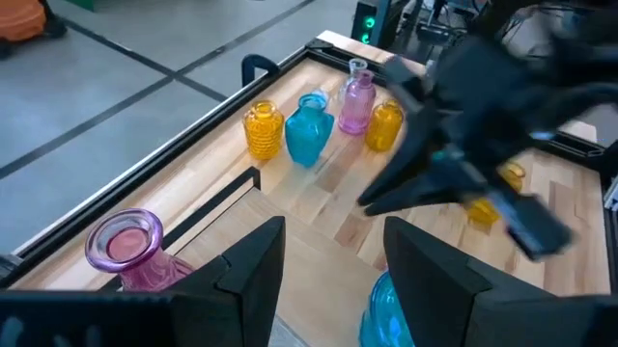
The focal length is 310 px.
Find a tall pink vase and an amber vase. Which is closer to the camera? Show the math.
Tall pink vase: pixel (354, 116), depth ≈ 63.2 cm
Amber vase: pixel (263, 120), depth ≈ 52.7 cm
Depths: 52.7 < 63.2
Answer: amber vase
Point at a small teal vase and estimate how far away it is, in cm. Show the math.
Pixel: (310, 123)
Endpoints: (292, 159), (324, 96)
Span in pixels = √((324 − 292)² + (159 − 96)²) = 71 px
Actual span ≈ 12.9 cm
Depth = focal length × actual span ÷ span in pixels = 310 × 12.9 ÷ 71 = 56.3 cm
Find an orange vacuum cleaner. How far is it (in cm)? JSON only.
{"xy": [29, 20], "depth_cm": 221.2}
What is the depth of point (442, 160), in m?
0.211
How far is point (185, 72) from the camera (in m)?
2.269
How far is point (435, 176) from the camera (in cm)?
21.6
